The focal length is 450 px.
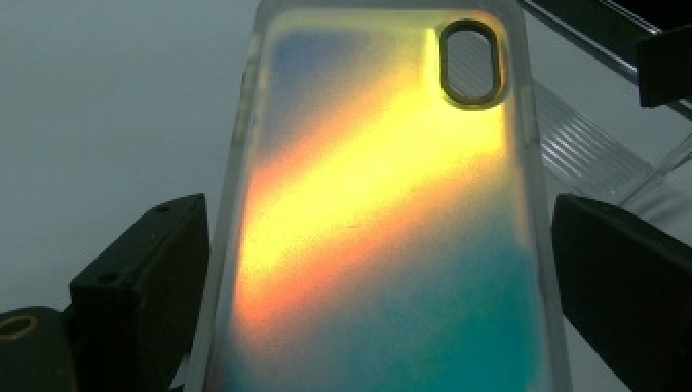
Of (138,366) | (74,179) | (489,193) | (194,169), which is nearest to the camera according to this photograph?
(138,366)

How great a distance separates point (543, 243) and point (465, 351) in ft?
0.09

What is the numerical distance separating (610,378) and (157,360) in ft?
0.61

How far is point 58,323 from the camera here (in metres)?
0.06

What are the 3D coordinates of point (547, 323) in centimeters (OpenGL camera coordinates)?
(3.6, -2.3, -8.0)

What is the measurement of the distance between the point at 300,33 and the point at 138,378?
0.266 ft

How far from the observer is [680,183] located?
0.32m

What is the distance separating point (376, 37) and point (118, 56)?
0.19m

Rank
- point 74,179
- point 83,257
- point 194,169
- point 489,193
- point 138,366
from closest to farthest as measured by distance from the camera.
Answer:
point 138,366
point 489,193
point 83,257
point 74,179
point 194,169

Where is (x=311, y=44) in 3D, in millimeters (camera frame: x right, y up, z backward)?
(-8, 36, -106)

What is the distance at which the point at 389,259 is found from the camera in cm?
8.6

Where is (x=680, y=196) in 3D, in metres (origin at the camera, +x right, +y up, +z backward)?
(0.226, 0.000, -0.306)

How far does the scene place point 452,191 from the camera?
0.09 metres

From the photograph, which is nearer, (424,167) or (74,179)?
(424,167)

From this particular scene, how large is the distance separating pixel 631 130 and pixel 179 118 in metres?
0.33

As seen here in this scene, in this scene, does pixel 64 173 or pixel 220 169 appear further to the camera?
pixel 220 169

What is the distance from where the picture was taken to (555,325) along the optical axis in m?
0.08

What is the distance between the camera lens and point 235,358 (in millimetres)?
80

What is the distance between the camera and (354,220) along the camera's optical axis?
89 millimetres

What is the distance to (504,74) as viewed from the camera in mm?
100

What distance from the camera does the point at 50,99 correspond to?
20.6cm

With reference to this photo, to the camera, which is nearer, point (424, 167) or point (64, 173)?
point (424, 167)

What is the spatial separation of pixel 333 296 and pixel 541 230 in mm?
42
